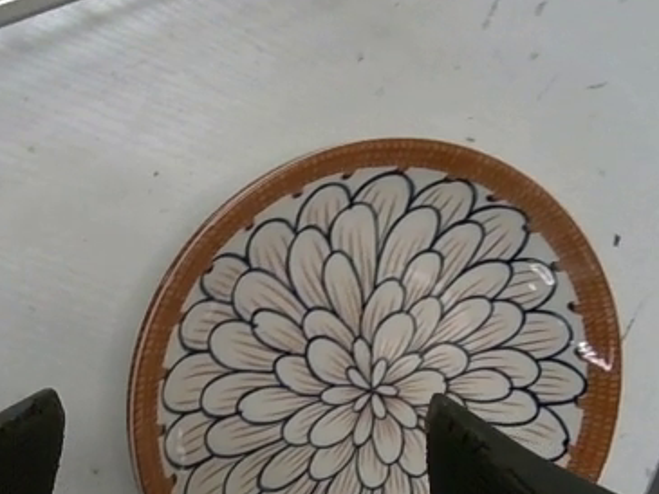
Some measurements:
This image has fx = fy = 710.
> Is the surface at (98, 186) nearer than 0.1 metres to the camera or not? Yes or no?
no
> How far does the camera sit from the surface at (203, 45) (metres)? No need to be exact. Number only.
0.28
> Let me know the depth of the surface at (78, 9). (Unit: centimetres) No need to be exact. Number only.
27
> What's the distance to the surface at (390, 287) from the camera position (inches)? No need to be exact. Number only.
12
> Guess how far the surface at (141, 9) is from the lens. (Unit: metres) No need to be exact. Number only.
0.28
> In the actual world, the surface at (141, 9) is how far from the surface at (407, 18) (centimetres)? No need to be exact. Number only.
11
